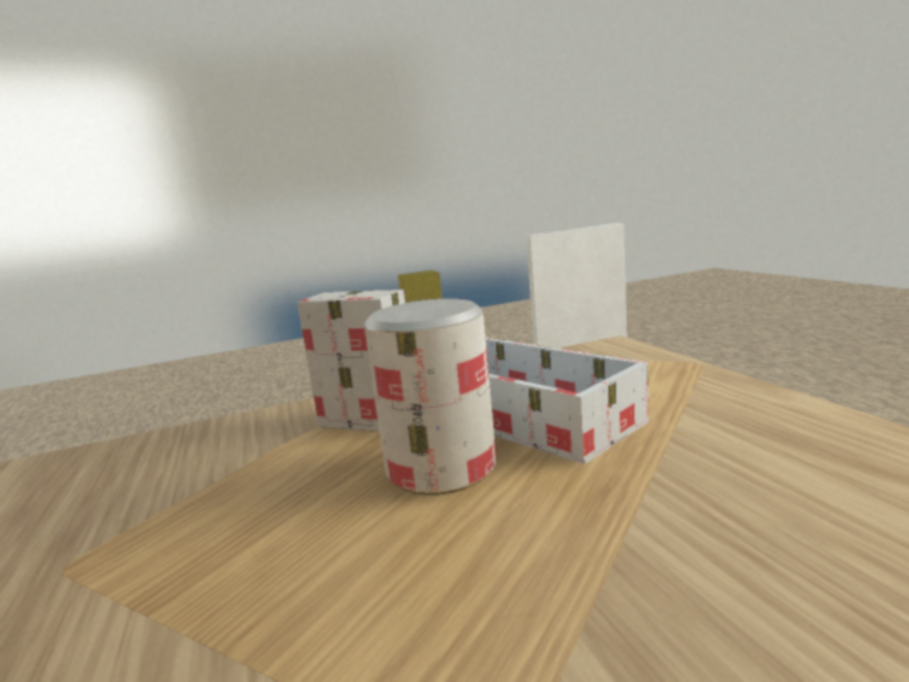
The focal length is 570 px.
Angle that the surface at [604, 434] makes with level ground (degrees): 90
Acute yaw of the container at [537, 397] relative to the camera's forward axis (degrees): 42
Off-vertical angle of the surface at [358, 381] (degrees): 0
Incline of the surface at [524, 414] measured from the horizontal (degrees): 90
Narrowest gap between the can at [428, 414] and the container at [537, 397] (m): 0.024
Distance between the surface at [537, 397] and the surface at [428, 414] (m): 0.089
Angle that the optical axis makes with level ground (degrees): 14
